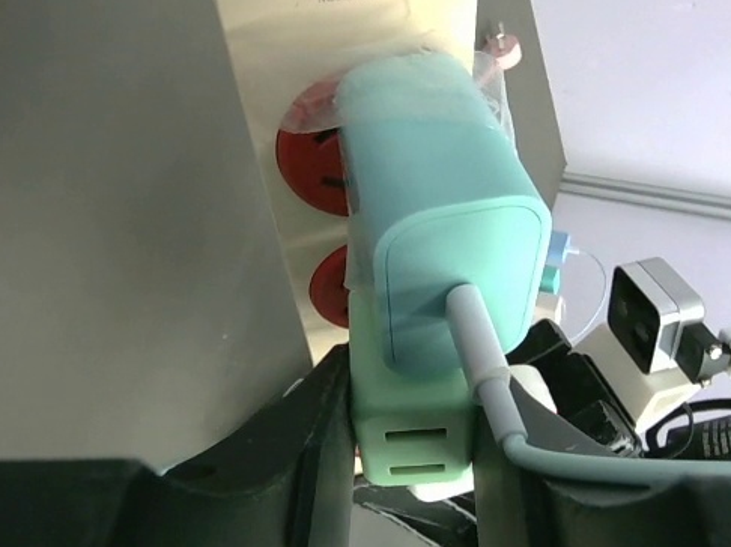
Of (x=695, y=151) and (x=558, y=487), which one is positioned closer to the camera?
(x=558, y=487)

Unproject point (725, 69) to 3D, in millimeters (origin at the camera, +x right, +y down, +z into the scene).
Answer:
(411, -233, 640)

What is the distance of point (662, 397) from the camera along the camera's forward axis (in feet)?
0.838

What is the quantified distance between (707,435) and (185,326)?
0.283 m

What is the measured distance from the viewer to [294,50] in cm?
12.4

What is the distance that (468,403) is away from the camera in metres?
0.110

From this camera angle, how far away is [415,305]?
0.315 feet

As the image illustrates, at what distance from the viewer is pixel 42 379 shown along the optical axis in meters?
0.258

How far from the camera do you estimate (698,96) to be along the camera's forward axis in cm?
70.2

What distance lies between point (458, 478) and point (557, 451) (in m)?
0.048

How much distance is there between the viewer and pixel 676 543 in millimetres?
38

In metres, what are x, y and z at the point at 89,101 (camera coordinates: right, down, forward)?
(-0.112, -0.070, 0.249)

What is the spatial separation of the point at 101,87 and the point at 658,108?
0.726 metres

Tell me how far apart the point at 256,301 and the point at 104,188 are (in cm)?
12.6

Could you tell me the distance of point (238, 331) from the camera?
0.359 metres

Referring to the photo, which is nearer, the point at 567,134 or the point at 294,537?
the point at 294,537

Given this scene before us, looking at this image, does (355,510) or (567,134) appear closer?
(355,510)

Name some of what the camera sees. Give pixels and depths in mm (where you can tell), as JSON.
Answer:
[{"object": "pale cable", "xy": [486, 373]}, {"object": "red sockets", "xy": [310, 172], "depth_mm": 138}, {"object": "teal plug", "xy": [441, 223], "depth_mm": 86}]
